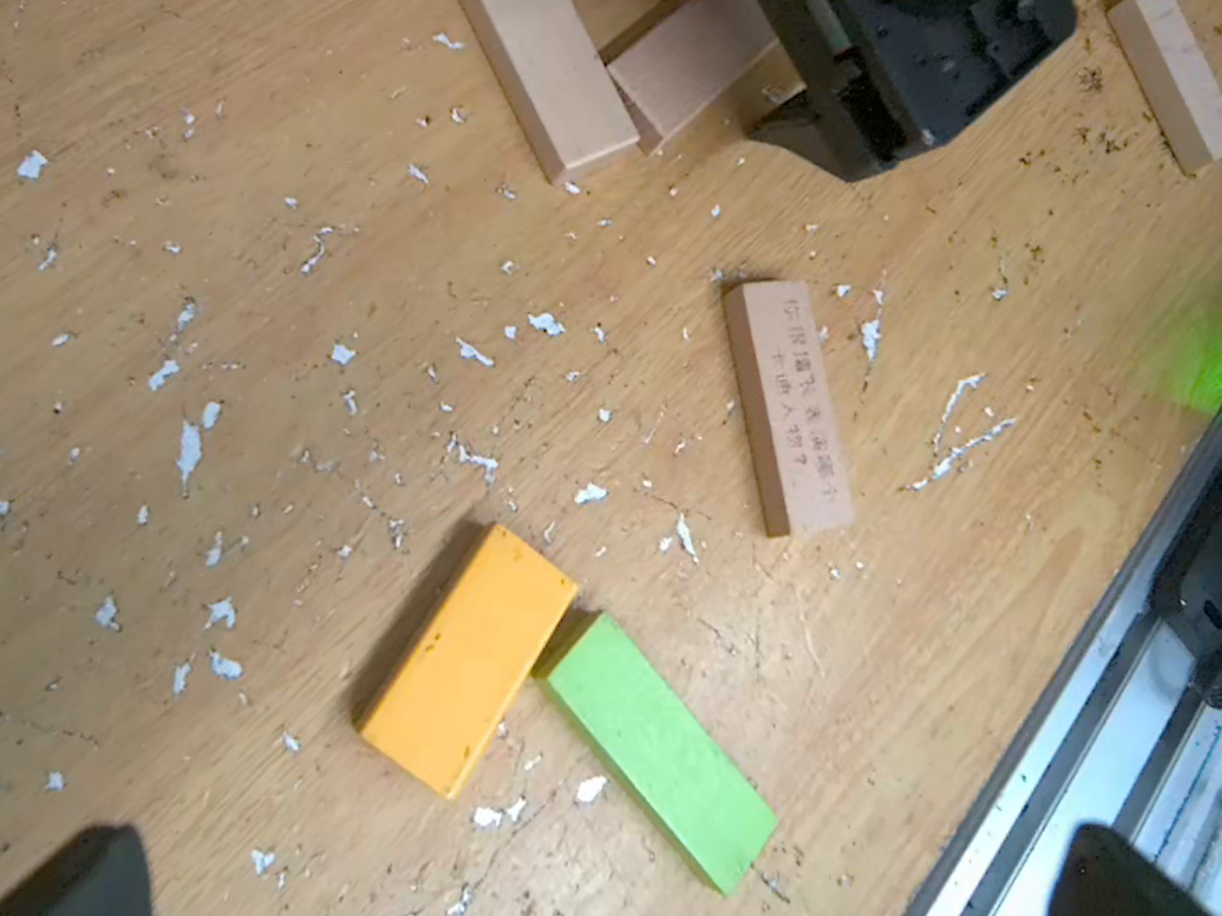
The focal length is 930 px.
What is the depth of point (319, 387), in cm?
25.7
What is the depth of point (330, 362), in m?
0.26
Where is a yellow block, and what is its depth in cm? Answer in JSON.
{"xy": [439, 708], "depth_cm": 23.5}
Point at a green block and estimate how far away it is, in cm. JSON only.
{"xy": [606, 686], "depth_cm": 25.3}
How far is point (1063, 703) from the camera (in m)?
0.32
